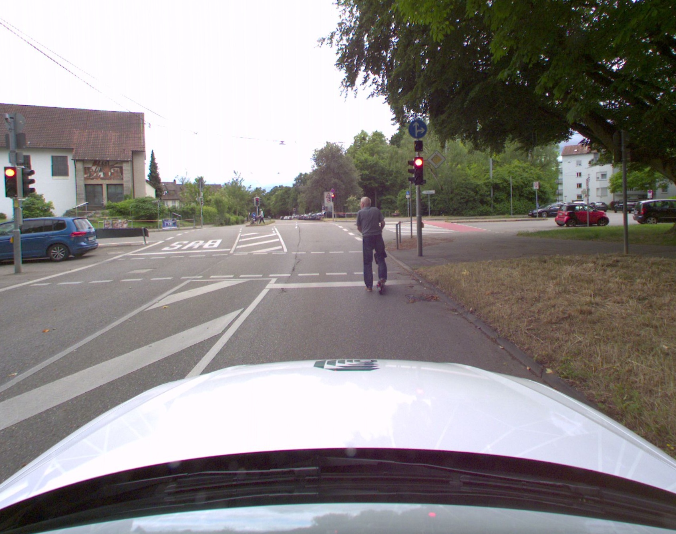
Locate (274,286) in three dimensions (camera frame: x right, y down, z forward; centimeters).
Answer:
(-134, 36, 827)

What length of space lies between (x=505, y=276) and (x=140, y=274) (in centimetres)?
886

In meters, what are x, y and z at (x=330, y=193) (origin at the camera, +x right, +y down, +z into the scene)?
(-1.02, -10.05, 52.87)

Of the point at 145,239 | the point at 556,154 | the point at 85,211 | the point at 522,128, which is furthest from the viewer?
the point at 556,154

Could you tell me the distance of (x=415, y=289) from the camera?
25.0 feet

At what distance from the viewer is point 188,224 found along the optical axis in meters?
44.4

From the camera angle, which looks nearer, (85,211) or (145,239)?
(145,239)

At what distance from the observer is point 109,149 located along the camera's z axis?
4214 centimetres

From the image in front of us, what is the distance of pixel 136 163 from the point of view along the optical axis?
1741 inches

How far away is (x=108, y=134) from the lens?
44.0m

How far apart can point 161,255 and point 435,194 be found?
113ft

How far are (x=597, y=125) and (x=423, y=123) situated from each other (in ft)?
18.9

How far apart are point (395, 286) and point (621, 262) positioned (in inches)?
166

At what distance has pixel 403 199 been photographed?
46.9m

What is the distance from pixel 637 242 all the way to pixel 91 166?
4723 cm

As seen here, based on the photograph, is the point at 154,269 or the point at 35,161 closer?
the point at 154,269

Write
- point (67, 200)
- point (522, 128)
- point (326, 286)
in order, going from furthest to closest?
1. point (67, 200)
2. point (522, 128)
3. point (326, 286)

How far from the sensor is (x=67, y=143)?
4104 cm

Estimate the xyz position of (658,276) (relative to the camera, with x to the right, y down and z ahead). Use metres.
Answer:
(5.01, 0.12, 6.11)

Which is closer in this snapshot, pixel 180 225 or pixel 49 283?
pixel 49 283

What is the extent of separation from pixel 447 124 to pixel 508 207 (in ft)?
105

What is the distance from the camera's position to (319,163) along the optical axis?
5126cm

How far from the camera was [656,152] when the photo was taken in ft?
39.2
